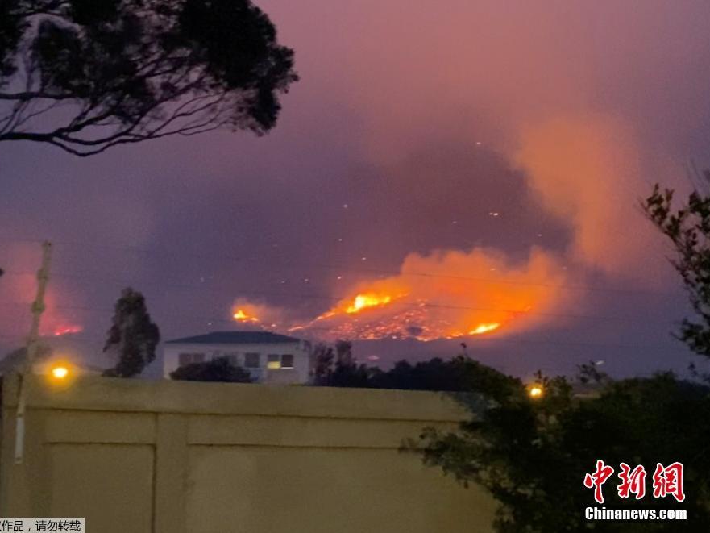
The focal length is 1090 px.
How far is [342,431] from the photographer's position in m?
7.48

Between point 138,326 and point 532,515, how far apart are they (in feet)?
70.1

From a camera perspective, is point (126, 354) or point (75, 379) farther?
point (126, 354)

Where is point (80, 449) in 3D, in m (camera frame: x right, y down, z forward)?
(-1.67, 1.11, 6.66)

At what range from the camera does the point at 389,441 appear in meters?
7.65

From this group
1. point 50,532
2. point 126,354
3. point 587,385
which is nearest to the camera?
point 50,532

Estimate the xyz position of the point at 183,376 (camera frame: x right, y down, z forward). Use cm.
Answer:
(-355, 228, 2262)

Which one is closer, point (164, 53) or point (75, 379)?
point (75, 379)

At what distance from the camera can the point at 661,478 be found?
7.27m

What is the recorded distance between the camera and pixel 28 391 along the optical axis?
6.52 meters

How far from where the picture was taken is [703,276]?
801 centimetres

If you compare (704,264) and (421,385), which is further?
(421,385)

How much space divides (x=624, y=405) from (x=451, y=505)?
1.45 meters

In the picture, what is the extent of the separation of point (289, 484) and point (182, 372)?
16932 millimetres

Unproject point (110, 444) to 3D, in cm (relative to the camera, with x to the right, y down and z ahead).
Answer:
(-151, 110, 677)

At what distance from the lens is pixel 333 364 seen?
929 inches

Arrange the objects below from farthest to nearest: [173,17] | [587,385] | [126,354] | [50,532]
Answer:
[126,354], [173,17], [587,385], [50,532]

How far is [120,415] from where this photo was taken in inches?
268

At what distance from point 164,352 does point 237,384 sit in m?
19.7

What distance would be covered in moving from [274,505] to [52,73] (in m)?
7.32

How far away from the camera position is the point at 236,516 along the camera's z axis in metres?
7.07

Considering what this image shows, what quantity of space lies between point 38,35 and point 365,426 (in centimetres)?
715

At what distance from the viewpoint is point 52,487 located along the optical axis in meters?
6.54
